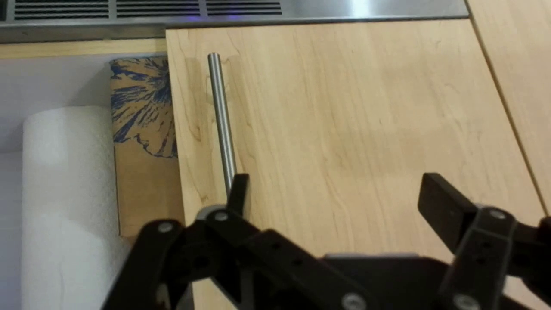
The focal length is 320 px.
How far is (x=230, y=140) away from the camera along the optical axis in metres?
0.271

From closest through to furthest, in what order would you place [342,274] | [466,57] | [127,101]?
[342,274] < [127,101] < [466,57]

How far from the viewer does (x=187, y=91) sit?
0.309 metres

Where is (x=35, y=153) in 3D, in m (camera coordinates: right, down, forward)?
(-0.318, -0.003, 0.415)

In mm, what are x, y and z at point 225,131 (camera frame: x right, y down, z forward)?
(-45, -21, 271)

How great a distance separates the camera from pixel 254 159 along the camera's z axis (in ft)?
0.985

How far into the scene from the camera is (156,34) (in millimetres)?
339

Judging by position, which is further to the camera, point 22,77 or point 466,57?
point 466,57

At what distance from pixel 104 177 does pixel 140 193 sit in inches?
6.06

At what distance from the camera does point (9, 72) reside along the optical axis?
0.329 m

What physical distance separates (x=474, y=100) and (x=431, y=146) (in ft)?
0.293

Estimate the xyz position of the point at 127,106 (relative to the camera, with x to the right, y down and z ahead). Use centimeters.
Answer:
(-15.3, -5.0, 32.2)

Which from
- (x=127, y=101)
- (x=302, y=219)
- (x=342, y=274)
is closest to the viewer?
(x=342, y=274)

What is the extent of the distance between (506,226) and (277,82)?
25.3cm

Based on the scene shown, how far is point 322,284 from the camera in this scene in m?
0.075

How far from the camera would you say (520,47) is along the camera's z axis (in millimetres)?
409

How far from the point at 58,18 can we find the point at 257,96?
0.671 feet

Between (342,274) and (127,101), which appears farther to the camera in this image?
(127,101)

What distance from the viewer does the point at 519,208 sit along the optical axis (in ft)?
1.126

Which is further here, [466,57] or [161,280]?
[466,57]

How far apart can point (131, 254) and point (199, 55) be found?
0.877ft

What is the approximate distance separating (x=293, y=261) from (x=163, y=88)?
293 millimetres

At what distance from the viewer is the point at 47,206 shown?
397 mm
